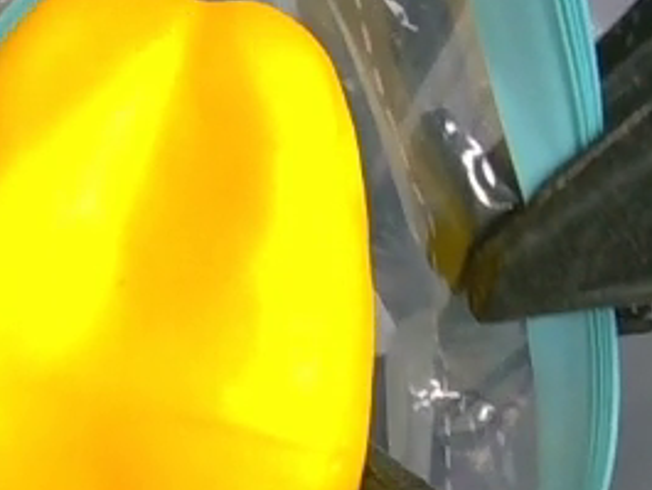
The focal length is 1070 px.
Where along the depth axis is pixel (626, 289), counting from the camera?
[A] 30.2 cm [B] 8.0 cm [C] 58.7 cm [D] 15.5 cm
[D]
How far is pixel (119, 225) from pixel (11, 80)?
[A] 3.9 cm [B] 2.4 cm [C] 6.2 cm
[B]
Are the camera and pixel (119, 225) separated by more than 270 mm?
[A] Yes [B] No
[B]
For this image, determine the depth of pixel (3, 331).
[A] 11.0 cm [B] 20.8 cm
[A]
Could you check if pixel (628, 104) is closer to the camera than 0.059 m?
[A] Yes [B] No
[B]
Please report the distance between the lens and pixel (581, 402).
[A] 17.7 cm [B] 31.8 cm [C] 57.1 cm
[A]
